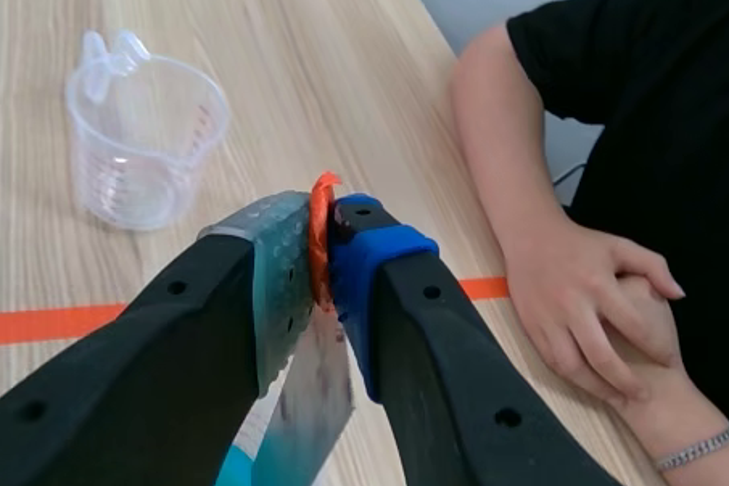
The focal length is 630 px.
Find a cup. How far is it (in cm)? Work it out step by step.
Position in the image: (150, 115)
Opposite edges: (92, 213), (167, 58)
Size in pixels = sqrt((167 - 92)^2 + (213 - 58)^2) = 172 px
Physical size ≈ 11.0 cm
Distance = focal length * physical size / size in pixels = 630 * 11.0 / 172 = 40.3 cm
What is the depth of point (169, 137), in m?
0.443
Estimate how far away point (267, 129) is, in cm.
53.8
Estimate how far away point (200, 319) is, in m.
0.085
